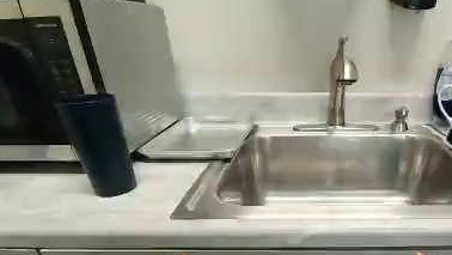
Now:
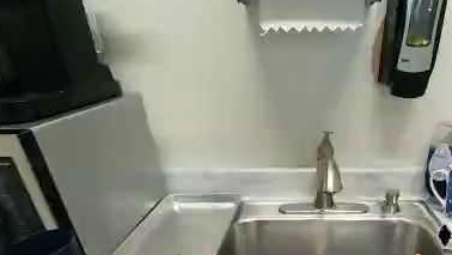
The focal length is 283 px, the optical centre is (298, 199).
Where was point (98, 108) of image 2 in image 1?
[129, 2]
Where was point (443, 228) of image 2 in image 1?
[451, 130]
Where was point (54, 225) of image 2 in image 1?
[93, 91]
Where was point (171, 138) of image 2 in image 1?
[190, 60]
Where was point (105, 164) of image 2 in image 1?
[135, 58]
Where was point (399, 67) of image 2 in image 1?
out of view
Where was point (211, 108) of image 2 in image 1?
[228, 28]
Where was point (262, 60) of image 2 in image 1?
out of view
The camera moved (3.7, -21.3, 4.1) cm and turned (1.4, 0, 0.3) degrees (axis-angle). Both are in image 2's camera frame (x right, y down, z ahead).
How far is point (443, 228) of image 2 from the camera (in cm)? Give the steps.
Same point in image 1: (451, 130)
Lens distortion: small
Corrected for the turn = (451, 130) rotated by (-1.4, 0, -0.3) degrees = (450, 136)
Disparity in y = 136 - 228 = -92 px
Pixels from centre = 136 - 199 = -63 px
Depth = (focal length * move down - pixels from centre * move ahead) / disparity = (283 * (-21.3) - (-63) * 4.1) / (-92) = (-6027.9 - (-258.3)) / (-92) = -5769.6 / (-92) = 62.7 cm
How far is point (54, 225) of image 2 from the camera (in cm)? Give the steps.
Same point in image 1: (93, 91)
Lens distortion: small
Corrected for the turn = (93, 91) rotated by (-1.4, 0, -0.3) degrees = (94, 100)
Disparity in y = 100 - 225 = -125 px
Pixels from centre = 100 - 199 = -99 px
Depth = (focal length * move down - pixels from centre * move ahead) / disparity = (283 * (-21.3) - (-99) * 4.1) / (-125) = (-6027.9 - (-405.9)) / (-125) = -5622 / (-125) = 45.0 cm
